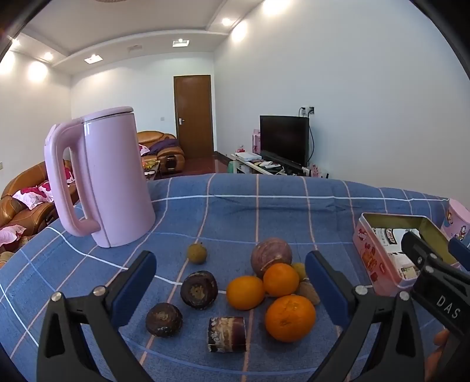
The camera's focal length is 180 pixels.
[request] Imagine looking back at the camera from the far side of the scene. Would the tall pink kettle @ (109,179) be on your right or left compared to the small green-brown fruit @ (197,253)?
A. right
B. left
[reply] A
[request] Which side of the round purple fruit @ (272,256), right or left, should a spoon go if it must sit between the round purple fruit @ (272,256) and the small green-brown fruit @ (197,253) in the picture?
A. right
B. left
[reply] B
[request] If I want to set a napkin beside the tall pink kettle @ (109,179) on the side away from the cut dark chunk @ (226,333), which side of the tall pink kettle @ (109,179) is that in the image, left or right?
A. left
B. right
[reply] A
